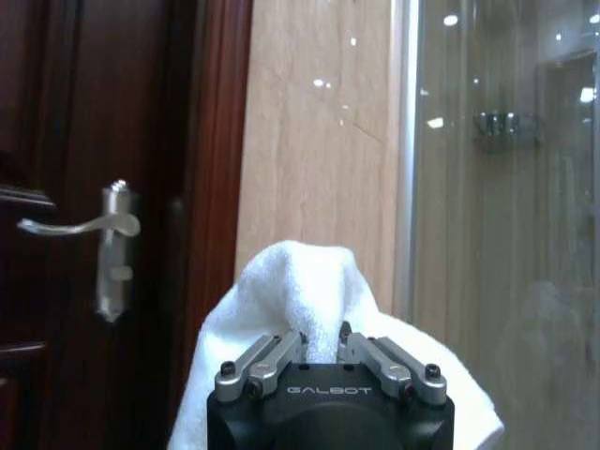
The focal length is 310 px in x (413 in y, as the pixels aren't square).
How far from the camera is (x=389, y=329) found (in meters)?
0.207

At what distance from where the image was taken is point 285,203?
52.4 cm

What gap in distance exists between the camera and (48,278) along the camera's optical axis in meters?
0.388

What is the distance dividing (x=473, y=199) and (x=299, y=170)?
44.1cm

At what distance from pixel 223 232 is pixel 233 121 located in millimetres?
121

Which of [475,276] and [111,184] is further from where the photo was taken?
[475,276]

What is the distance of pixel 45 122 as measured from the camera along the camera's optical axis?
15.19 inches

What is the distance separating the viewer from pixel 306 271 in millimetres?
191

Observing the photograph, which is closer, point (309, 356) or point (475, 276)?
point (309, 356)

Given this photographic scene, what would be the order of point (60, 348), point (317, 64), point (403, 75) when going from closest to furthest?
point (60, 348)
point (317, 64)
point (403, 75)

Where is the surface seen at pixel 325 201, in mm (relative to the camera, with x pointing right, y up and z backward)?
(47, 42, -595)

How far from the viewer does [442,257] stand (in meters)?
0.745

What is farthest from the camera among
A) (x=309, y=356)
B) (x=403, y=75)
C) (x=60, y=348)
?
(x=403, y=75)

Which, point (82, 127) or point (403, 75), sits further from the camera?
point (403, 75)

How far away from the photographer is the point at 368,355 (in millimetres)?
142

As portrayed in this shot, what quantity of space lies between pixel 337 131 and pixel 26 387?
56.3cm

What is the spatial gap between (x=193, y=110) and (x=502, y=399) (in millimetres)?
719

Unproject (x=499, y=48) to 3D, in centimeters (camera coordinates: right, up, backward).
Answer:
(46.5, 32.1, -71.0)

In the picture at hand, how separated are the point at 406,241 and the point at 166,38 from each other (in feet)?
2.033

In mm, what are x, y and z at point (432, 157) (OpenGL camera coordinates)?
(336, 141, -780)

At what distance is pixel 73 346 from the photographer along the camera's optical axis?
0.405m

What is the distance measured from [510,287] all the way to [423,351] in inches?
22.85

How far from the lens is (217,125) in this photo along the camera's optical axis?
42.2 cm
